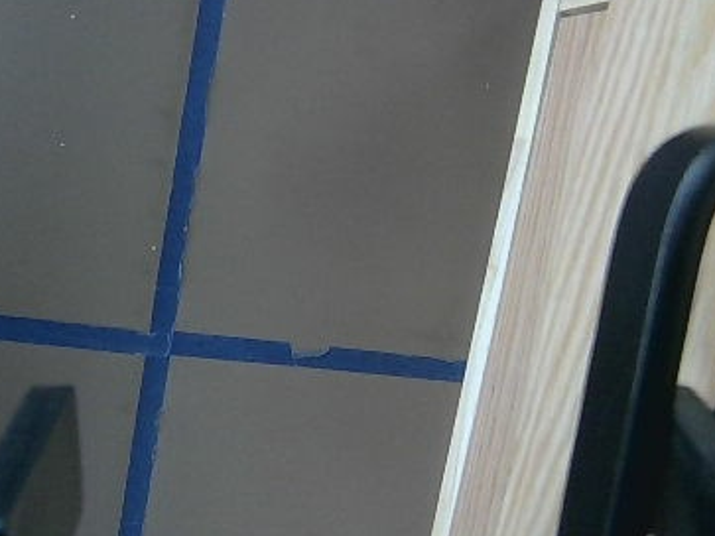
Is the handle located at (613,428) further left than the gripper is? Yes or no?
no
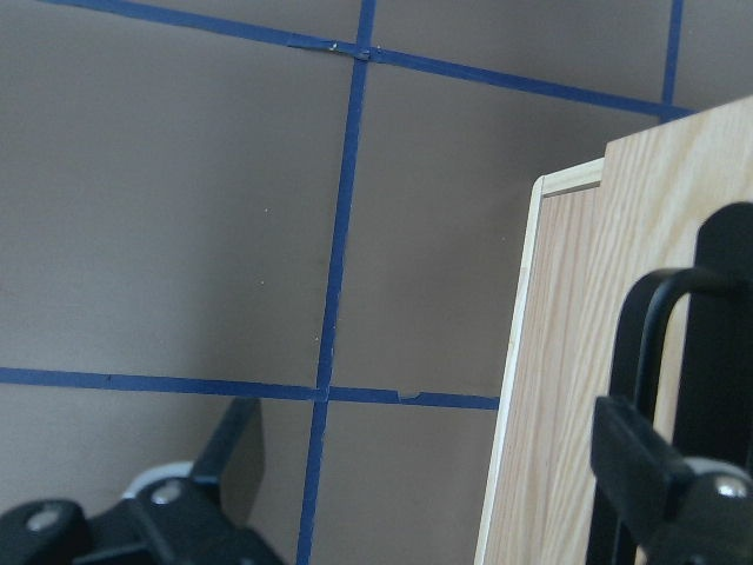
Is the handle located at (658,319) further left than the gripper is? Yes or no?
no
